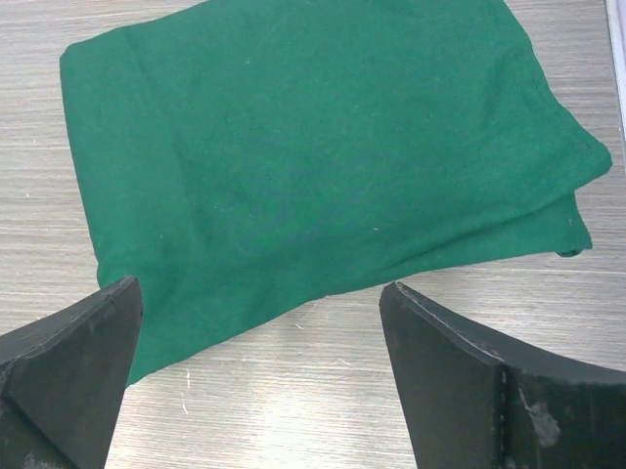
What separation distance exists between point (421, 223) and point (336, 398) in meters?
0.162

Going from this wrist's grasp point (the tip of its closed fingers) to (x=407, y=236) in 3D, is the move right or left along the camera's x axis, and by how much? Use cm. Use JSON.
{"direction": "right", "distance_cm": 8.8}

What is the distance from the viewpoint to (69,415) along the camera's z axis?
0.090 metres

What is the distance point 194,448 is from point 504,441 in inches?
13.44

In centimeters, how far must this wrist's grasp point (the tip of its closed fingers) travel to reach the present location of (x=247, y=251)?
18.3

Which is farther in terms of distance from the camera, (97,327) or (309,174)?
(309,174)

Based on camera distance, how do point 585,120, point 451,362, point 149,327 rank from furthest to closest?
point 585,120 > point 149,327 > point 451,362

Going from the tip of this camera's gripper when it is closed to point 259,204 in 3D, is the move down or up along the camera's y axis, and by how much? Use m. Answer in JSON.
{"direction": "up", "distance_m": 0.044}

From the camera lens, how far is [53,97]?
447 millimetres

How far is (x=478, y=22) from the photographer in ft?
1.183

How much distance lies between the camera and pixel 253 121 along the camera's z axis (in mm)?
357

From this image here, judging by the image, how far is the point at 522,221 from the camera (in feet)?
1.096

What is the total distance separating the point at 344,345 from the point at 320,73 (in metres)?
0.234

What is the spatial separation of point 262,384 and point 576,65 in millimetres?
419

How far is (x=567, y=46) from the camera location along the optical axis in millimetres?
438

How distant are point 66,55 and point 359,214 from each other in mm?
312

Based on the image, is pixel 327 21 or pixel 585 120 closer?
pixel 327 21

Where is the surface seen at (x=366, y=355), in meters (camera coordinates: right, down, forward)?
(0.045, 0.104, 0.368)

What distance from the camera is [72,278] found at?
39.3 centimetres

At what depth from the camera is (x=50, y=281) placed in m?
0.393

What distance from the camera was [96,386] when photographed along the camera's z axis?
0.343 feet

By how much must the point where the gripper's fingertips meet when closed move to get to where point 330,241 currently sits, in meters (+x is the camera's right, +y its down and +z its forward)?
(0.031, -0.014, 0.176)

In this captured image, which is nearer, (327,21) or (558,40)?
(327,21)

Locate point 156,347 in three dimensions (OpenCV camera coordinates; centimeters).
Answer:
(-11.7, 8.5, 30.4)

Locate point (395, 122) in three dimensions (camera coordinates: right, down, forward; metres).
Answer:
(0.065, -0.090, 0.350)

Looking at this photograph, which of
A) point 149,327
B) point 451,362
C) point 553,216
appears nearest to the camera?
point 451,362

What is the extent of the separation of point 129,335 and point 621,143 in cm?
44.7
